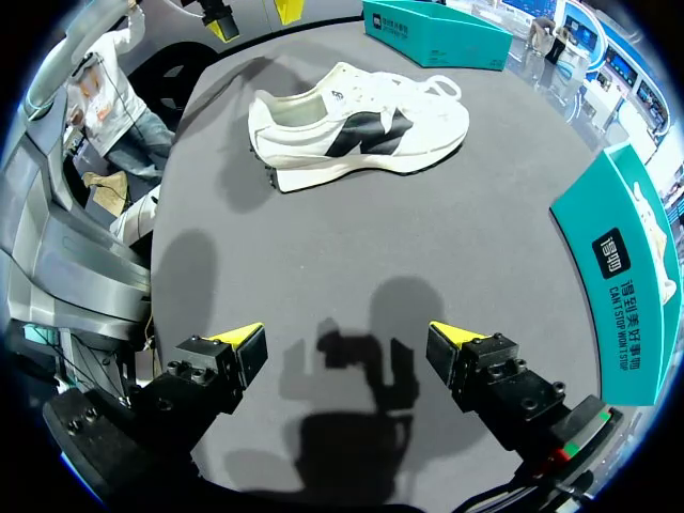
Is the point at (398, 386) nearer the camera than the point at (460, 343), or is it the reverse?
point at (460, 343)
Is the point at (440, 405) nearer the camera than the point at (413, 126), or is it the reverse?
point at (440, 405)
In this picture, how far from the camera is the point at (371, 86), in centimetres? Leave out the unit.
19.9
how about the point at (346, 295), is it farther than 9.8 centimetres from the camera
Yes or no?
Yes.
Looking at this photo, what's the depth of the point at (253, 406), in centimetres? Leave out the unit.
18.7
